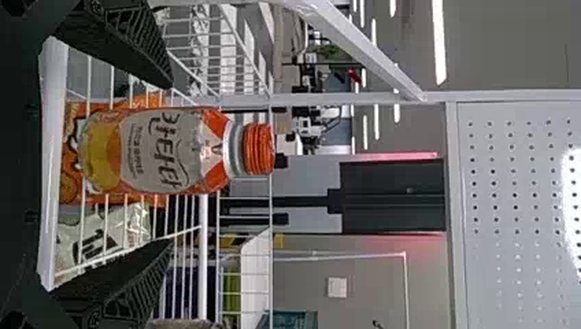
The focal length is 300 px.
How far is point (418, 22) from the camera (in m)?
4.724
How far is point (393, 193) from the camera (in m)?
1.319
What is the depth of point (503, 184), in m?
0.391
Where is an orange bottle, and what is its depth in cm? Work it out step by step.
Position in the image: (167, 151)
Edge pixels: (80, 151), (273, 151)
Apparent size = 273 - 80 = 193 px
Actual size ≈ 13.0 cm
Distance = focal length × actual size / apparent size = 300 × 13.0 / 193 = 20.2 cm
